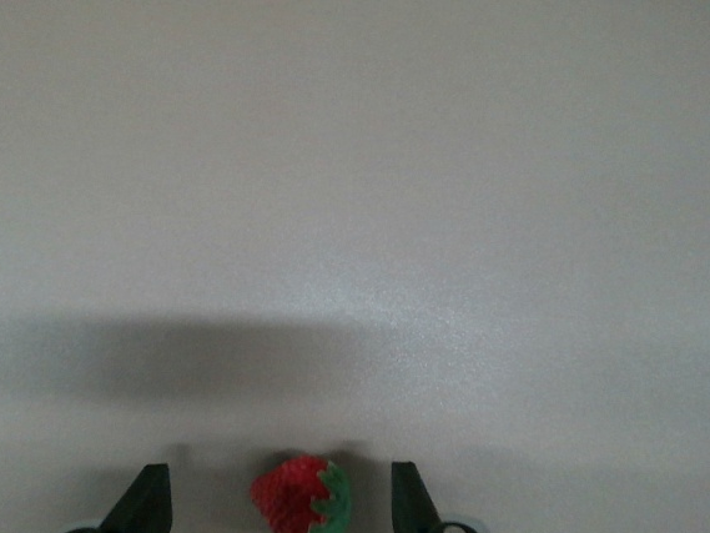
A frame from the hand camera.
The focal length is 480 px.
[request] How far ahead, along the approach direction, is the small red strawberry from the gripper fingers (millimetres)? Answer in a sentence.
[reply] It's 6 mm.
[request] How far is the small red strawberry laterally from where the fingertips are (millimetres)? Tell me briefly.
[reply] Estimate: 6 mm to the right.
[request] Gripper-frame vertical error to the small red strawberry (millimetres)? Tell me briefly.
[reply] About 11 mm down.
